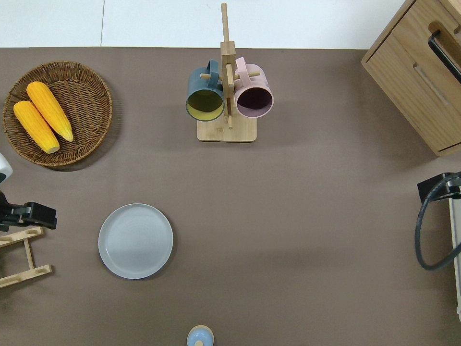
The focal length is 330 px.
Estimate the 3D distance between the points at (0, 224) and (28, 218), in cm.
4.9
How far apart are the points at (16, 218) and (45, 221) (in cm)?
4.1
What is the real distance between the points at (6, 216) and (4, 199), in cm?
2.8
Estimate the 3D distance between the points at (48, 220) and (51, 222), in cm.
0.6
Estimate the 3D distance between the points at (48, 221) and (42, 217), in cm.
1.7
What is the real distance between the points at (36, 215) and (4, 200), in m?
0.050
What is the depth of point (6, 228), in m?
0.622
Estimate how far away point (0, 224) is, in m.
0.531
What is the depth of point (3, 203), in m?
0.511
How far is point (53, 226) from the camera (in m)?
0.611
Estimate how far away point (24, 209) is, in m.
0.530
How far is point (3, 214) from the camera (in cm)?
51.0
